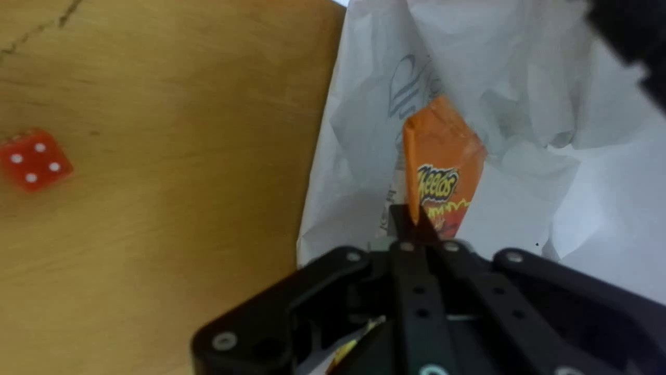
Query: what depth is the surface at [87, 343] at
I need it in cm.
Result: about 15.7 centimeters
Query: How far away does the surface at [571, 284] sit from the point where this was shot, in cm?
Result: about 10.6 centimeters
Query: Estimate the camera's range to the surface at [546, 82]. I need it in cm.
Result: about 25.2 centimeters
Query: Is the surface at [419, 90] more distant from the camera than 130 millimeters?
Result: yes
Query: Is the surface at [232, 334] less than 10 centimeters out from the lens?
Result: yes
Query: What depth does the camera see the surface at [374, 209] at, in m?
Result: about 0.267 meters
